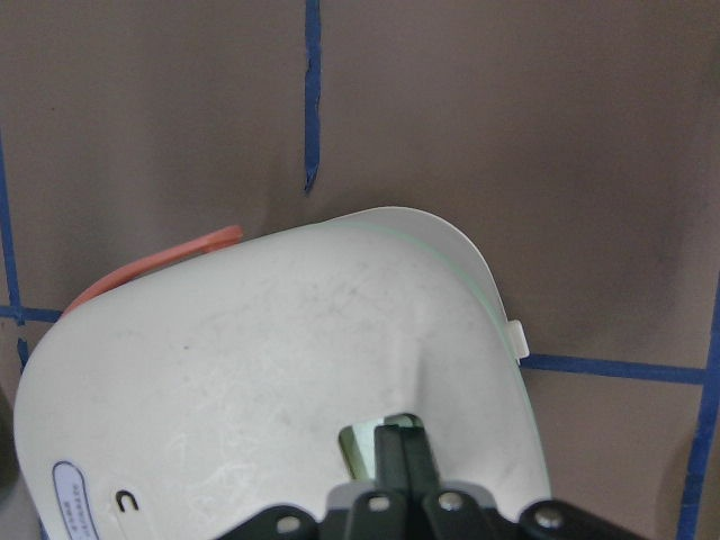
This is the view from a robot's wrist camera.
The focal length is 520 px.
estimated depth of the surface at (x=512, y=461) ... 153mm
camera range to the surface at (x=522, y=186) ... 304mm
the surface at (x=470, y=201) camera distance ... 312mm
larger camera distance the surface at (x=540, y=111) or the surface at (x=315, y=329) ... The surface at (x=540, y=111)
depth to the surface at (x=657, y=437) ... 315mm
the surface at (x=641, y=51) depth estimate ... 276mm
